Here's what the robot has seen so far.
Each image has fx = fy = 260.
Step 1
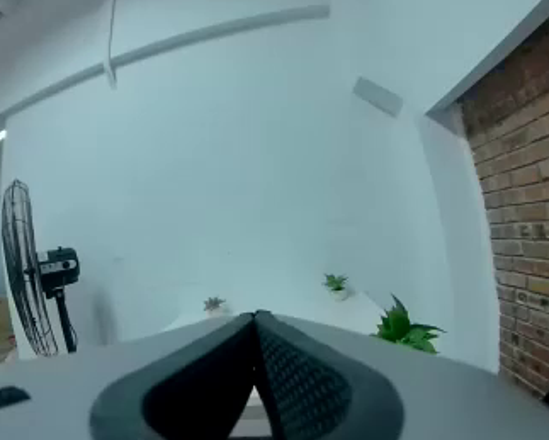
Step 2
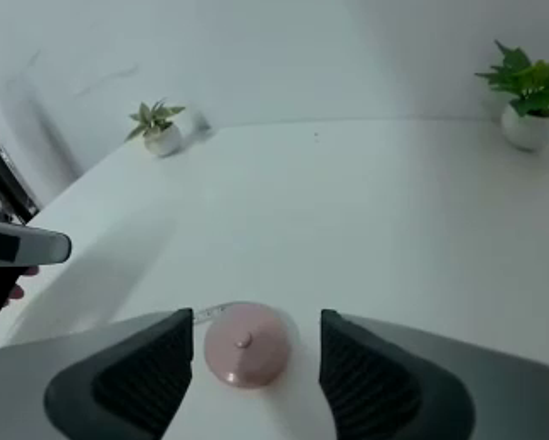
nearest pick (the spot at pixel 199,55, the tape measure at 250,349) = the tape measure at 250,349
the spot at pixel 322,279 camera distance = 18.0 cm
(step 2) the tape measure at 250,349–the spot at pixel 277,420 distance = 4.2 cm
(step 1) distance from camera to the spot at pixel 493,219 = 80.1 cm
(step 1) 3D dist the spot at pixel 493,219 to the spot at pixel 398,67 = 70.1 cm
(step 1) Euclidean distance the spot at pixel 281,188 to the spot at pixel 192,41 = 91.0 cm
